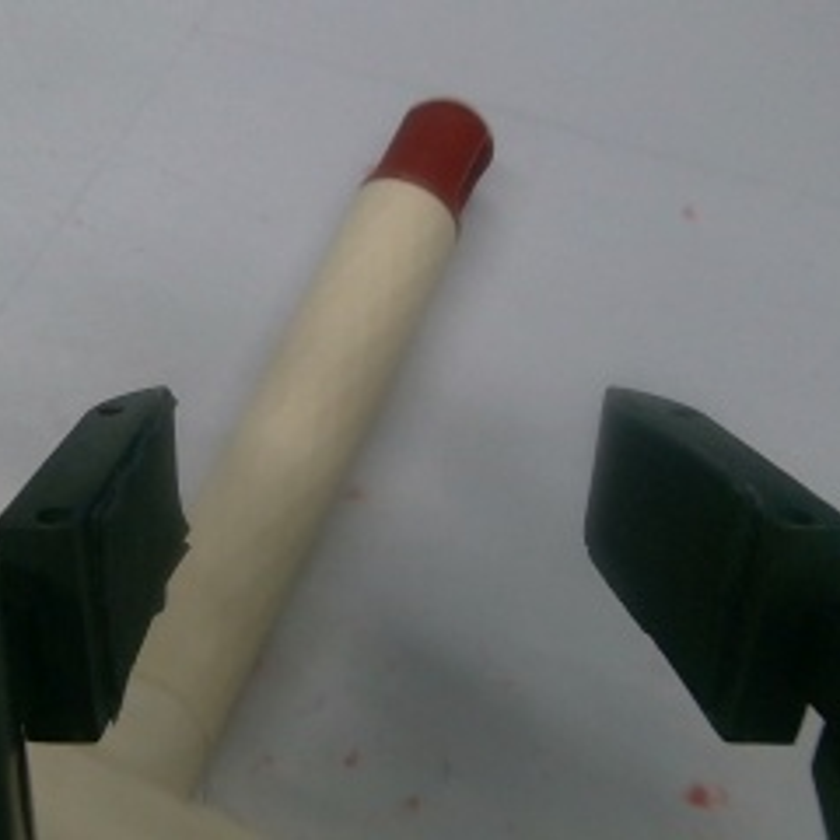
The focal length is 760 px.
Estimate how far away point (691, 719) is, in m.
0.130
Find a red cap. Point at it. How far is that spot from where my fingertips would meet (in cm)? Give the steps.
Where the fingertips would meet: pixel (384, 463), depth ≈ 11.2 cm
Red cap: pixel (432, 148), depth ≈ 16.3 cm
Forward = object depth - fingertip depth = 16.3 - 11.2 = 5.1 cm
Right of the fingertips ≈ 1.4 cm
Down from the fingertips ≈ -6.4 cm
Straight-line distance = sqrt(forward^2 + right^2 + down^2) = sqrt(5.1^2 + 1.4^2 + (-6.4)^2) = 8.3 cm
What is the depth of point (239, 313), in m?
0.164
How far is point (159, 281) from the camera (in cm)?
16.7
